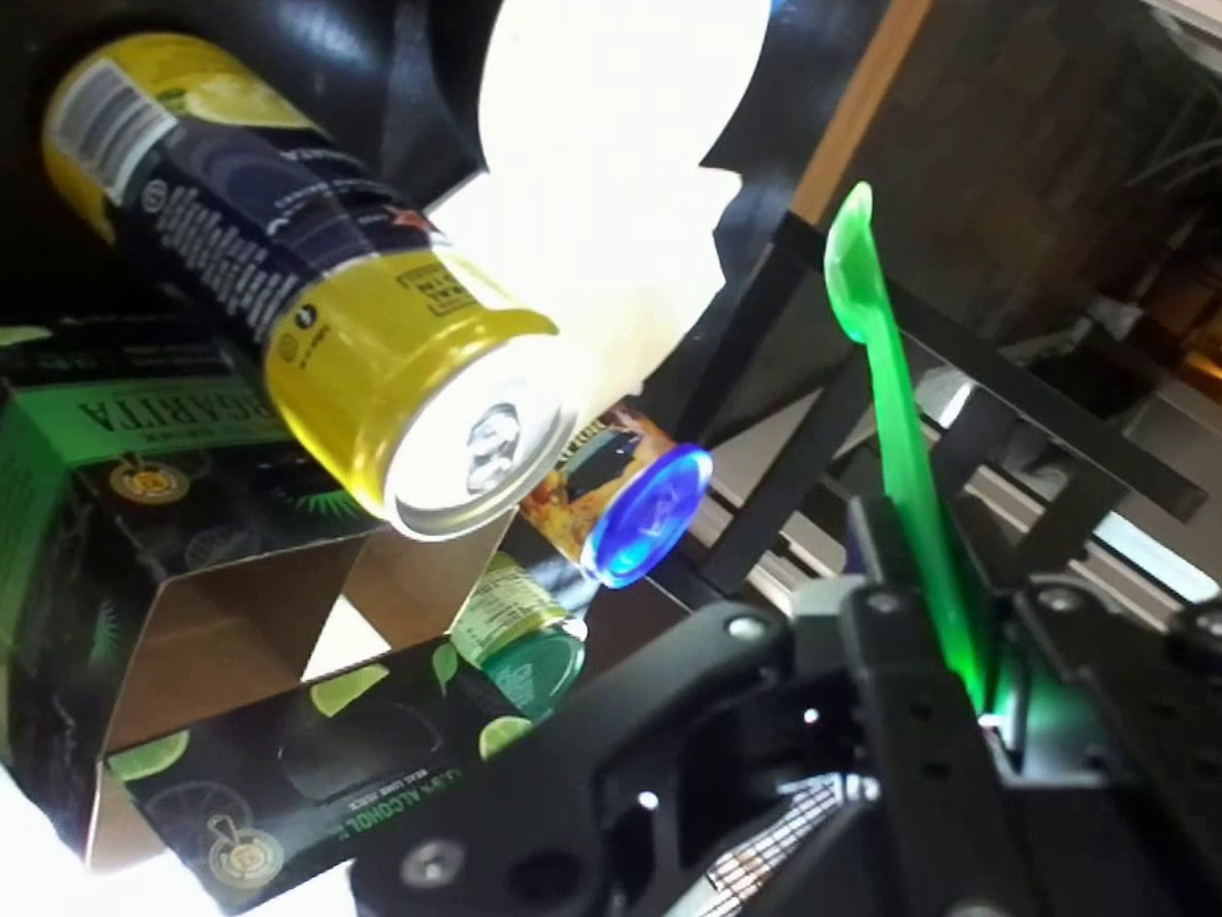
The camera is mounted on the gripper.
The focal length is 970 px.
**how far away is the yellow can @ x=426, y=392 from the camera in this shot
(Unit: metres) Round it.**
0.19 m

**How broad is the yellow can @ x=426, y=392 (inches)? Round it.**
2 in

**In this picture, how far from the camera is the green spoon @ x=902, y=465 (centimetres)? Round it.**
17 cm

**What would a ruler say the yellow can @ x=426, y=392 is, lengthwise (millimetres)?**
146 mm

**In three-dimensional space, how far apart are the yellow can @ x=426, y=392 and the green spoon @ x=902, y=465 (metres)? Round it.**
0.09 m

